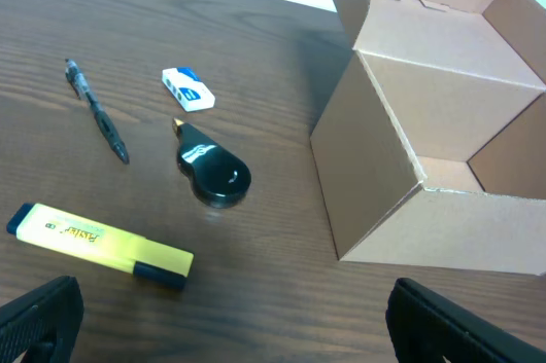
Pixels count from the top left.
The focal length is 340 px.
Question: How far to the left or right of where the gripper is pointing is the eraser @ (192, 94) (m)?
Answer: Probably 0.038 m to the left.

Question: The pen @ (75, 76) sits on which side of the fingers, left or right?
Answer: Left.

Question: If the gripper moves 0.049 m in the direction it points, is it still short of the highlighter @ (42, 225), or not? Reply YES or NO.
Answer: YES

